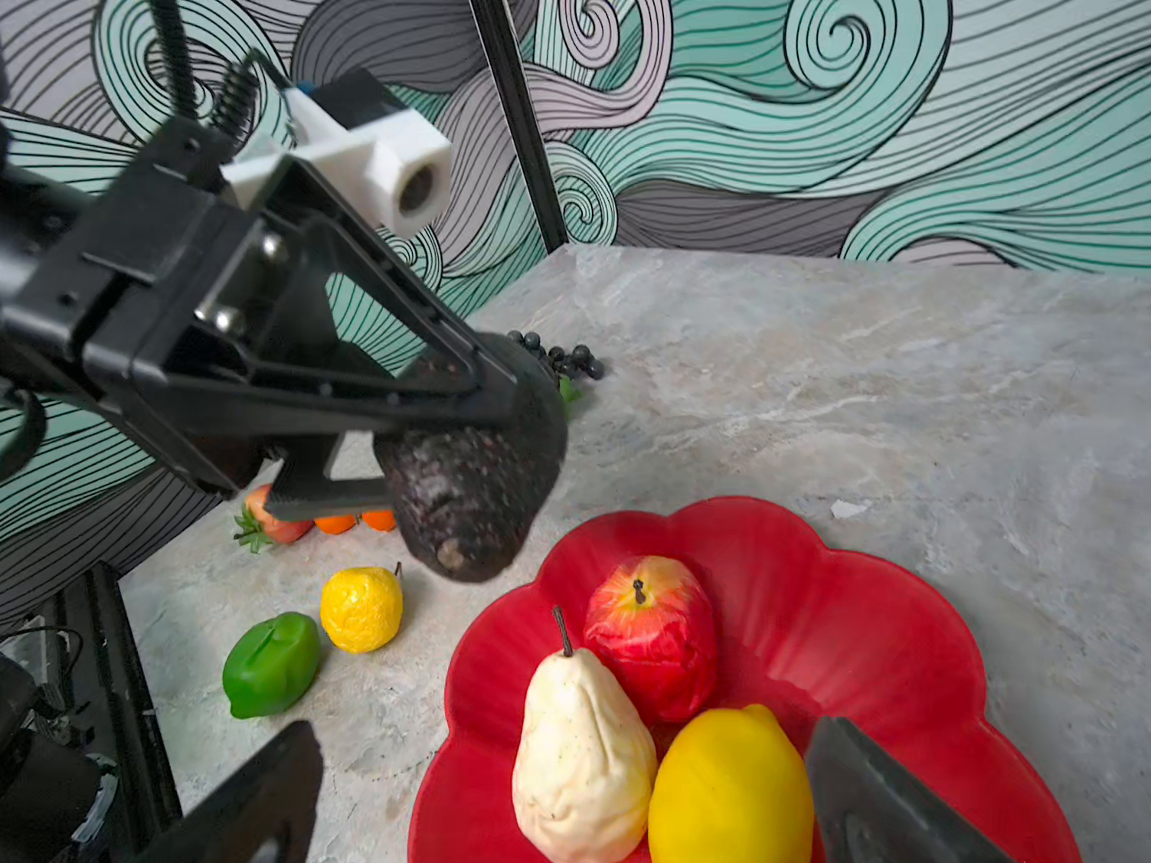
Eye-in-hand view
A person stands across from the camera looking straight at it. To that person, is the lemon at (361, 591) on the right or left side of the beige pear?
right
If the picture were mirrored horizontally, on which side of the apple would the lemon show up, left or right?
right
In a camera coordinate system whose z axis points into the scene, would the lemon sit at a lower z than the beige pear?
no
